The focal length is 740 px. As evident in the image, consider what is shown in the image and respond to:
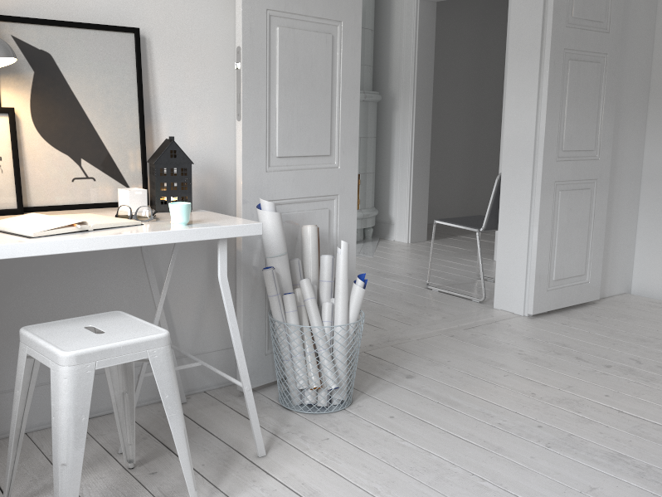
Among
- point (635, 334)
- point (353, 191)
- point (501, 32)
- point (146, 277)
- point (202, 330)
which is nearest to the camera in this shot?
point (146, 277)

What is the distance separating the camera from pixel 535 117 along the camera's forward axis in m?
4.05

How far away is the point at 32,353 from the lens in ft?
6.13

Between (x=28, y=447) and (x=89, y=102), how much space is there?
117cm

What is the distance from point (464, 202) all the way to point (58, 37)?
638 centimetres

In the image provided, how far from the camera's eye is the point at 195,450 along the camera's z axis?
2.43 meters

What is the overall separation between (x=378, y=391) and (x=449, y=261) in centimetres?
298

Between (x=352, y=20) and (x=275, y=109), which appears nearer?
(x=275, y=109)

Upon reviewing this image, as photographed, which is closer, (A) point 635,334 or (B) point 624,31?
(A) point 635,334

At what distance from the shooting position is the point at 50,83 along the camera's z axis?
2.37 metres

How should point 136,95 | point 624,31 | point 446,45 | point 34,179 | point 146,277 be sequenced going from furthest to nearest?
1. point 446,45
2. point 624,31
3. point 146,277
4. point 136,95
5. point 34,179

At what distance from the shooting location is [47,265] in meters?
2.51

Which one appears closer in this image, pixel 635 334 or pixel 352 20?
pixel 352 20

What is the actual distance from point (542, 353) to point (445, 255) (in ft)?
8.46

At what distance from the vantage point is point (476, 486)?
2.23m

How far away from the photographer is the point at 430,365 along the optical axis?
3.34 m

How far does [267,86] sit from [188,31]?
35 cm

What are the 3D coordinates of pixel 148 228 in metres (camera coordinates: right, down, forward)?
(-0.51, -0.06, 2.06)

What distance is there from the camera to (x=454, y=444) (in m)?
2.53

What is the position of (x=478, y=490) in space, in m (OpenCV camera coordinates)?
(0.44, 0.72, 2.21)

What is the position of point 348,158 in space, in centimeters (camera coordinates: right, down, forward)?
(7, -39, 318)

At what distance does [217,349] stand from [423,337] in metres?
1.22

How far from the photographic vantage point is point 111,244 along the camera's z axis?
6.35 ft
